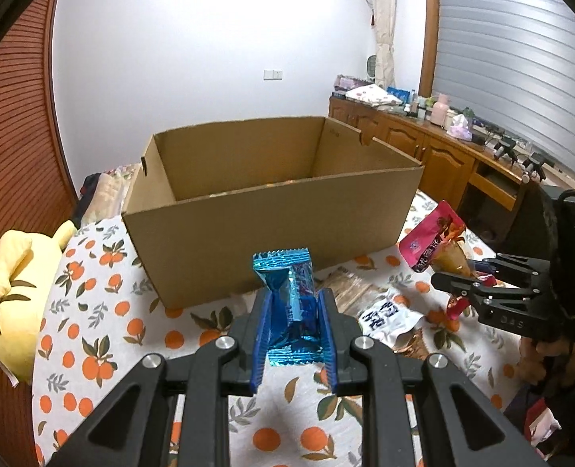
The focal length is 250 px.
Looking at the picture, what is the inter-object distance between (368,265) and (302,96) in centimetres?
215.3

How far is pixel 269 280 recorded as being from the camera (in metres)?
0.124

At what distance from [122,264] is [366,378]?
31.9 centimetres

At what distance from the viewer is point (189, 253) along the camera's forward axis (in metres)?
0.189

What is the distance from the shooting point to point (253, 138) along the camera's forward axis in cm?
38.4

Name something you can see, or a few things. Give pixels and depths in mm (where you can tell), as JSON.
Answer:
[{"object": "open cardboard box", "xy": [235, 243], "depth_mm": 202}, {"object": "shiny blue snack packet", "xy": [293, 311], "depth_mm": 108}, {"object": "yellow plush toy", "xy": [24, 287]}]

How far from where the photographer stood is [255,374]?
6.6 centimetres

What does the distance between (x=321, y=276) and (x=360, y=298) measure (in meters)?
0.065

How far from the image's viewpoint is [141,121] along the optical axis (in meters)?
1.576

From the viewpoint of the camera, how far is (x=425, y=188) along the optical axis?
1.387 metres

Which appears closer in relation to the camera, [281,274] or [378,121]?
[281,274]

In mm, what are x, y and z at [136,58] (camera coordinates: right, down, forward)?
(-1167, -1324, 1237)

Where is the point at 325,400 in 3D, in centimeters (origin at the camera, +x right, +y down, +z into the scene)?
(2.9, 13.6, 16.4)

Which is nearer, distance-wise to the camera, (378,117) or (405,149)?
(405,149)

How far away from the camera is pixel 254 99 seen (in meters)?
1.872

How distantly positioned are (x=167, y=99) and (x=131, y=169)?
0.882m

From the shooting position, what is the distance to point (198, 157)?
36.3 cm

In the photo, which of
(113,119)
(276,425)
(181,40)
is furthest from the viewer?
(113,119)
